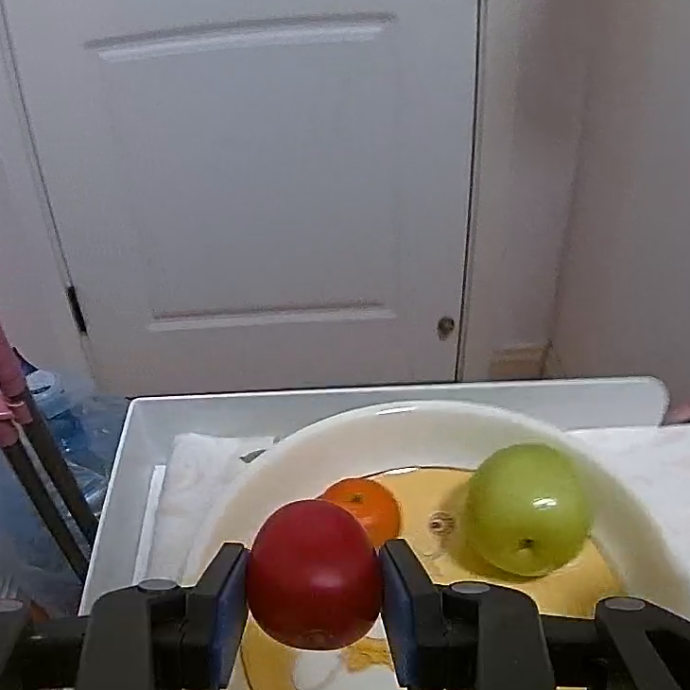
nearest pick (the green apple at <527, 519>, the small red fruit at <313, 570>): the small red fruit
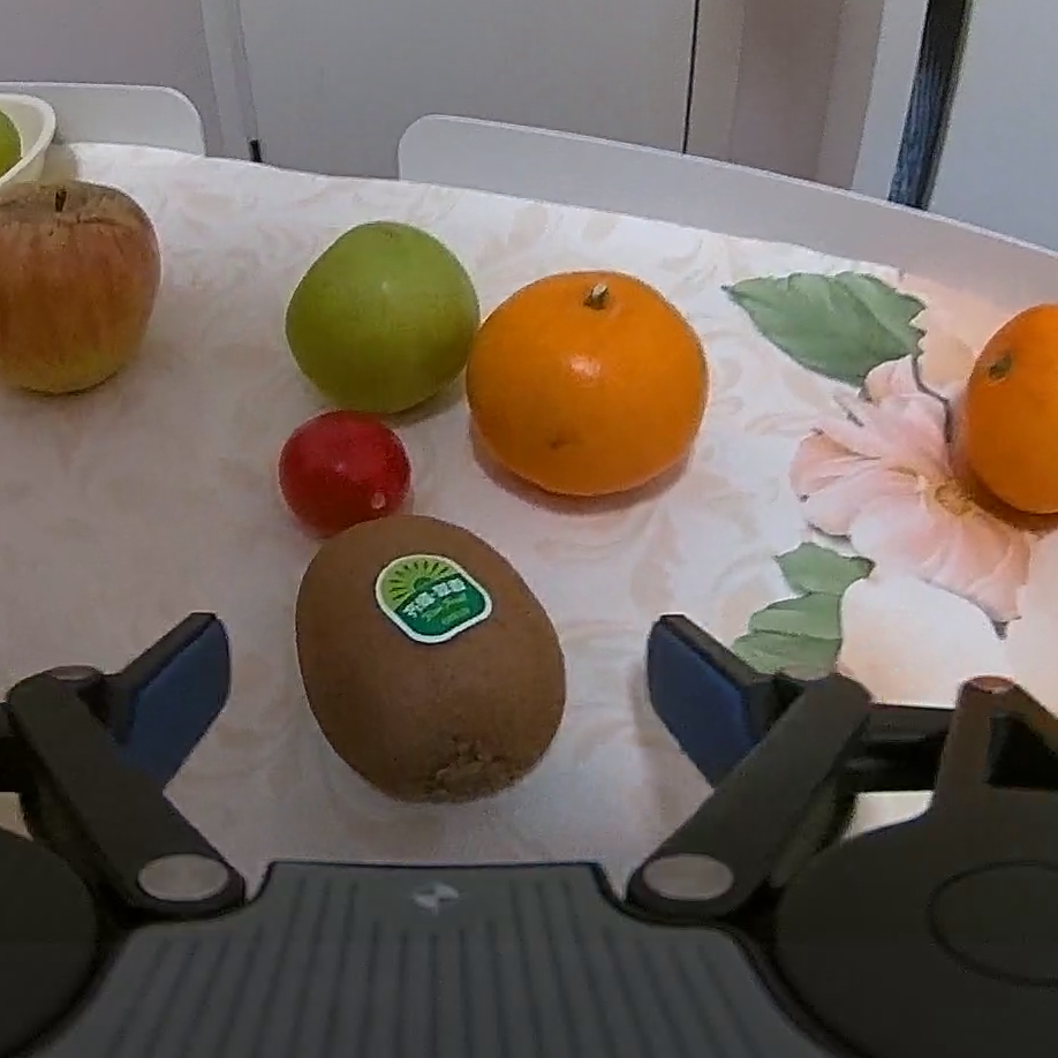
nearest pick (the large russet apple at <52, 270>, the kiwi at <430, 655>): the kiwi
